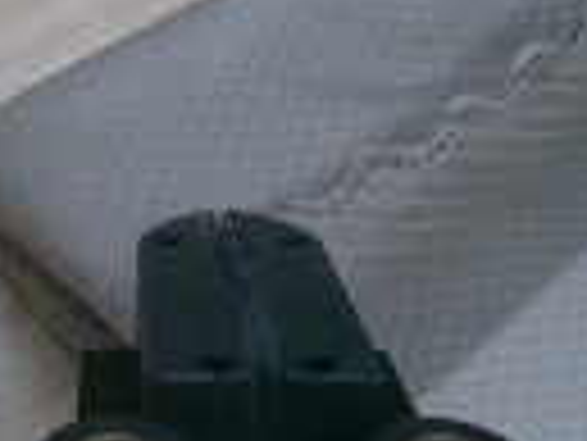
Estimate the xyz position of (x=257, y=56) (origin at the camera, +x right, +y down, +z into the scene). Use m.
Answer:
(-0.006, -0.025, 0.153)

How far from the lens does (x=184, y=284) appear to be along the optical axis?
0.302ft

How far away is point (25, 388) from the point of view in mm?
137

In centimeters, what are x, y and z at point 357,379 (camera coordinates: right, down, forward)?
(0.5, 1.3, 7.9)

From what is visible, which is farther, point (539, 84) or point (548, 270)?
point (548, 270)

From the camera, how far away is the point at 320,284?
0.306 feet

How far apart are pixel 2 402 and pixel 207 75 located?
0.056 metres

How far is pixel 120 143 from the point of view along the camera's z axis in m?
0.129

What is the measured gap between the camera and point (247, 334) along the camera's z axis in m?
0.086

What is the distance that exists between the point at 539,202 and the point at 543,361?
0.089ft

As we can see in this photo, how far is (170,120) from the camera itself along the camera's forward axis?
13.6 centimetres

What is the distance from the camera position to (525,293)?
0.167m

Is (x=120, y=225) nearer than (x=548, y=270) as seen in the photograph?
Yes

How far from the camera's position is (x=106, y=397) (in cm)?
8.8

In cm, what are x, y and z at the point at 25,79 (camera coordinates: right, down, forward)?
(-4.5, -2.4, 16.1)

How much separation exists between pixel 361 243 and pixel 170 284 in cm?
3.7

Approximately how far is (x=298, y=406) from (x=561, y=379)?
0.089m

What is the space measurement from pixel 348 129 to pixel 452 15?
3.9cm

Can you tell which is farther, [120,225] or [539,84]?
[539,84]

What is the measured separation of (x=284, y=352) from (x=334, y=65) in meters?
0.081

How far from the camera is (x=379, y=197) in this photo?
12.2 cm

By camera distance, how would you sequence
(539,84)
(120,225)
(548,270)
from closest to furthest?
(120,225)
(539,84)
(548,270)

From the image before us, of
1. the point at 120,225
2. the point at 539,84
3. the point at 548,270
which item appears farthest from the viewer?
the point at 548,270
